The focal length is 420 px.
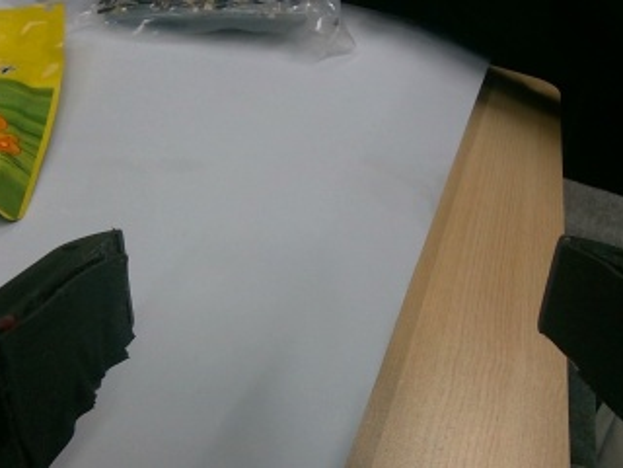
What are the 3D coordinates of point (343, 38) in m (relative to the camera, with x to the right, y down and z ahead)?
(0.027, -0.167, 0.362)

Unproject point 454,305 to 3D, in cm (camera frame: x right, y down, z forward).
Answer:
(6.8, 3.4, 20.3)

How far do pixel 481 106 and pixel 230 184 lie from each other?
0.846 feet

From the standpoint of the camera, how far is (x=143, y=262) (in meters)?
0.166

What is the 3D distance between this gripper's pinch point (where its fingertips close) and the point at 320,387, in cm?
5.2

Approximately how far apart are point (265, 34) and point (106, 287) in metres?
0.339

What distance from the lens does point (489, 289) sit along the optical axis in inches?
8.41

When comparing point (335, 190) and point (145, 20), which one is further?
point (145, 20)

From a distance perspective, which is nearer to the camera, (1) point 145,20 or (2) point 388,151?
(2) point 388,151

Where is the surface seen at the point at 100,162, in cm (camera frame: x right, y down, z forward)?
(-10.5, -3.5, 20.6)

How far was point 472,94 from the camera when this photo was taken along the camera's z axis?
1.103ft

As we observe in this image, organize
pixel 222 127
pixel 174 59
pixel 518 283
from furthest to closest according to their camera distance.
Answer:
pixel 174 59, pixel 222 127, pixel 518 283

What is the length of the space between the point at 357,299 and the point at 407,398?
1.67 inches

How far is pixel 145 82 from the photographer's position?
271mm

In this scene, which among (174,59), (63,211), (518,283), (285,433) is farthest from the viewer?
(174,59)

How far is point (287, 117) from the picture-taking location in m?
0.265

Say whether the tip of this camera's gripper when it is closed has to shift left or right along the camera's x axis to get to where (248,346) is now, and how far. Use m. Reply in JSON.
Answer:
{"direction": "left", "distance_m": 0.028}

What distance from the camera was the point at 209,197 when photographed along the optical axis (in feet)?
0.656

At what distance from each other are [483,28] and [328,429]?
1.315 feet

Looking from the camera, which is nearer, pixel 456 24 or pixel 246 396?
pixel 246 396

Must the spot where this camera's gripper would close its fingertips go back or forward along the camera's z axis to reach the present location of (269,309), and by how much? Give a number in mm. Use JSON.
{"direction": "forward", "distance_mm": 47}

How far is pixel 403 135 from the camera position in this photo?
27.3 centimetres

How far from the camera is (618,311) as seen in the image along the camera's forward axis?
0.072 meters

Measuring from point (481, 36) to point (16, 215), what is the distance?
0.412m

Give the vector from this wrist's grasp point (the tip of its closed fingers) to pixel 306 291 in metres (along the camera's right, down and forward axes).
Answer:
(-0.007, 0.015, 0.056)

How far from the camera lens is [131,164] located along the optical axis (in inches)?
8.22
